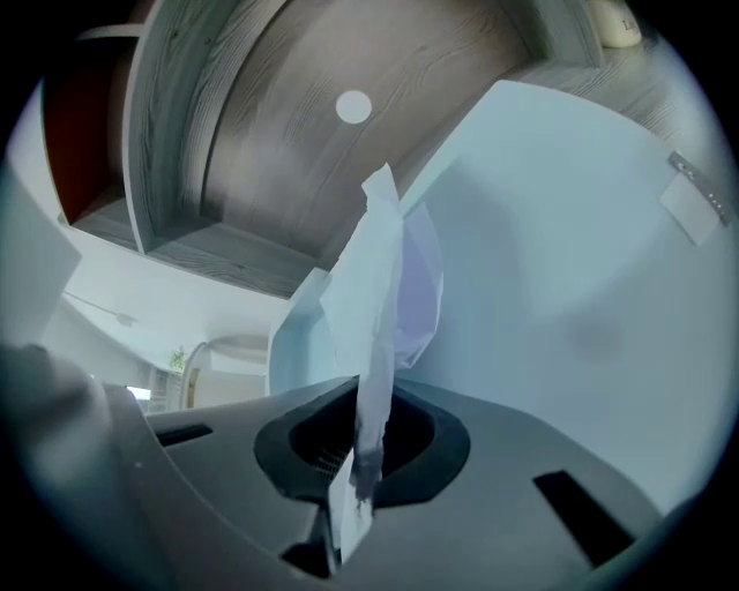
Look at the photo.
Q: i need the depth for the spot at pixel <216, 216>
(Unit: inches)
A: In camera coordinates, the spot at pixel <216, 216> has a depth of 10.3 in.
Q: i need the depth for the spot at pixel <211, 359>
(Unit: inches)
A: In camera coordinates, the spot at pixel <211, 359> has a depth of 42.8 in.
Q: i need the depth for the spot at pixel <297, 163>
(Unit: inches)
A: In camera coordinates, the spot at pixel <297, 163> has a depth of 8.9 in.
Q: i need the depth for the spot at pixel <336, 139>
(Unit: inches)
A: In camera coordinates, the spot at pixel <336, 139> has a depth of 8.1 in.
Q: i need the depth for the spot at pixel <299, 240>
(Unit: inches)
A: In camera coordinates, the spot at pixel <299, 240> has a depth of 14.0 in.
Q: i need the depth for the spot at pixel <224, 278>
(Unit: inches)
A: In camera coordinates, the spot at pixel <224, 278> has a depth of 10.0 in.
